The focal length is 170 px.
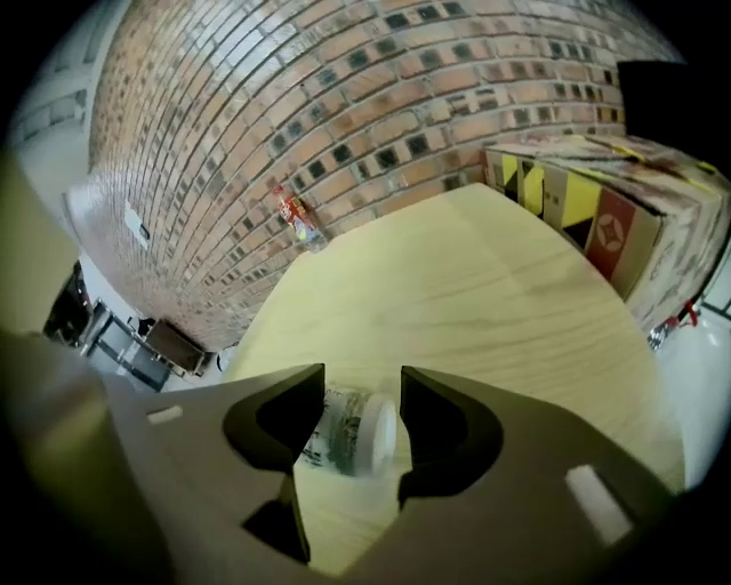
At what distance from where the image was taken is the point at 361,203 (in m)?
0.42

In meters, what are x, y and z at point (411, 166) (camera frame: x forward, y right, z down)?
(0.341, 0.105, -0.278)

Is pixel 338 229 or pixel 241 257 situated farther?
pixel 241 257

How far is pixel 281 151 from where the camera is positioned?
1.108ft

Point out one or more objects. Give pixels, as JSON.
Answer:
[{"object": "cup", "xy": [350, 430]}]

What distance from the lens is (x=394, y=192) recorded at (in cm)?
39.0

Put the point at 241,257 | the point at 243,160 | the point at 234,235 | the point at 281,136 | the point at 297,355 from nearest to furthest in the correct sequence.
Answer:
the point at 297,355
the point at 281,136
the point at 243,160
the point at 234,235
the point at 241,257

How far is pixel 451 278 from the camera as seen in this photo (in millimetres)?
180

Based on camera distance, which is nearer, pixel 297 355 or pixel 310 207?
pixel 297 355

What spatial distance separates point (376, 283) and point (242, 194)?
513 mm

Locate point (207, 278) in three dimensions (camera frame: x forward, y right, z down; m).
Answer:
(0.735, -0.859, -0.048)

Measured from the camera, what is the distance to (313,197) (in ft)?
1.38

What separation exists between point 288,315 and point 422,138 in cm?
46.1

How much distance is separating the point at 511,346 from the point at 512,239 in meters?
0.14

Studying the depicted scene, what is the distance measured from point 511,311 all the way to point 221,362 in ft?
5.58

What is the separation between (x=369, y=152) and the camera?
1.089 feet

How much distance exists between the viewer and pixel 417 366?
13.3 centimetres

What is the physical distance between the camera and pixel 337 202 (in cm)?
42.6
